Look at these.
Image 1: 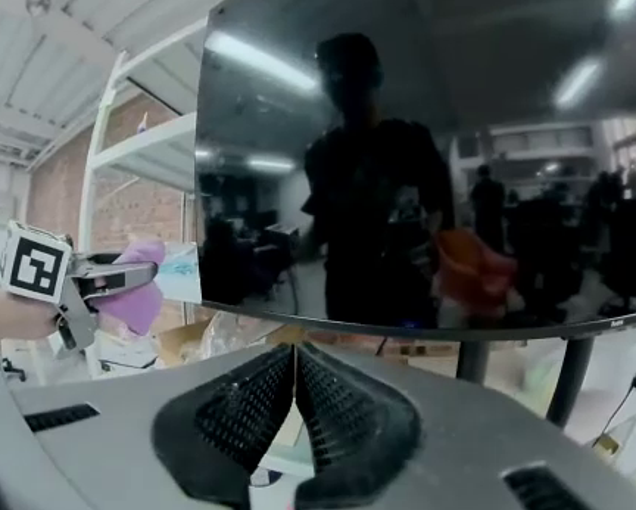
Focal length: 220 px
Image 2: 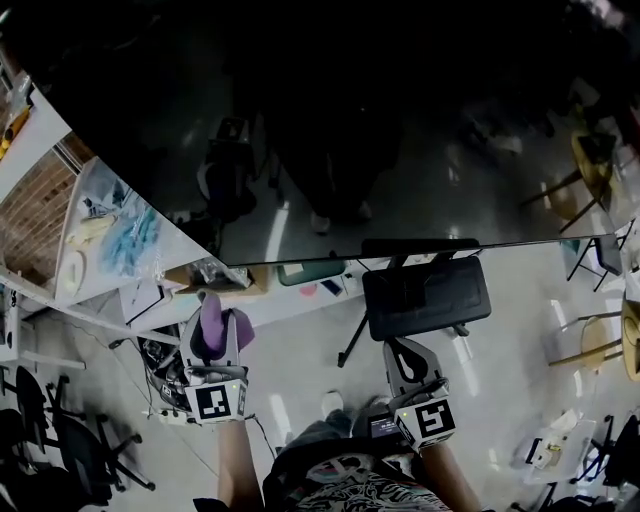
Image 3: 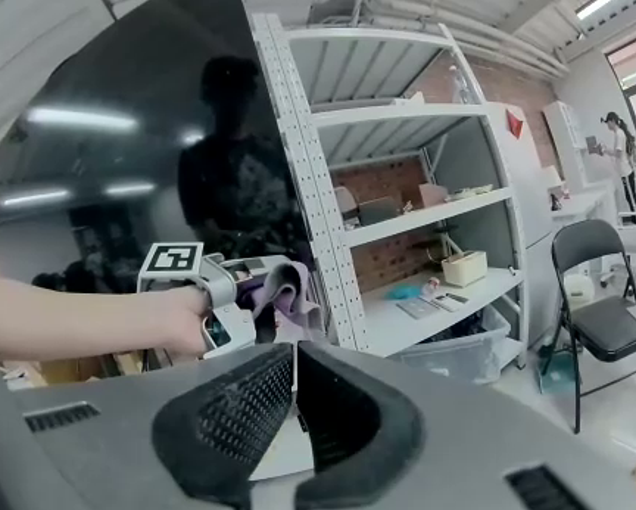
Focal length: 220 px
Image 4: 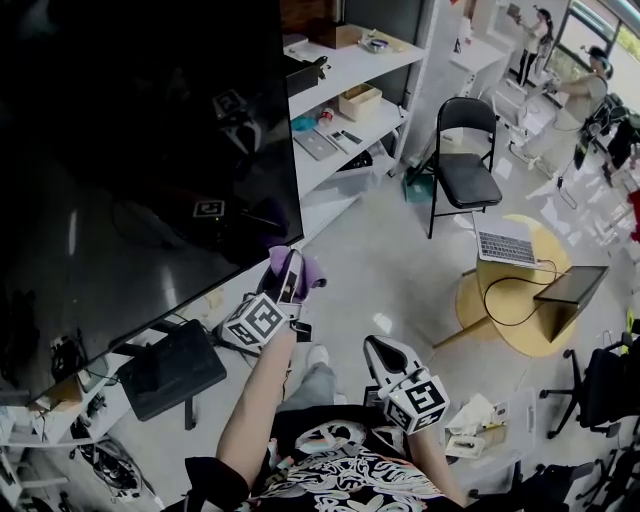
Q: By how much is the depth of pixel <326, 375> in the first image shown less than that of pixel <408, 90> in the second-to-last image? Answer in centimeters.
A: 125.4 cm
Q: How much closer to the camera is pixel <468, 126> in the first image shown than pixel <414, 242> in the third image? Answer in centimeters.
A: 140.9 cm
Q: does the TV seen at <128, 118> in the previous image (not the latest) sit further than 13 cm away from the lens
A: yes
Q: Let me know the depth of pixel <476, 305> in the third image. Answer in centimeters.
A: 88.2 cm
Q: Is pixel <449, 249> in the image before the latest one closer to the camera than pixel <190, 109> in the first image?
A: no
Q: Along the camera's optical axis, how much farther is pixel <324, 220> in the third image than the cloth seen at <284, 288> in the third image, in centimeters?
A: 44.8 cm
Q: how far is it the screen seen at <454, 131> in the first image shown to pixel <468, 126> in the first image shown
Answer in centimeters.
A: 1.8 cm
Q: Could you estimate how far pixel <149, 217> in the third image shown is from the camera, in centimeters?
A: 34.9 cm
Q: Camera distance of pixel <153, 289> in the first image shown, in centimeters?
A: 26.4 cm
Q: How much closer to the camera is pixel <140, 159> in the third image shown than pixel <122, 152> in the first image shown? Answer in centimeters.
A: 19.9 cm
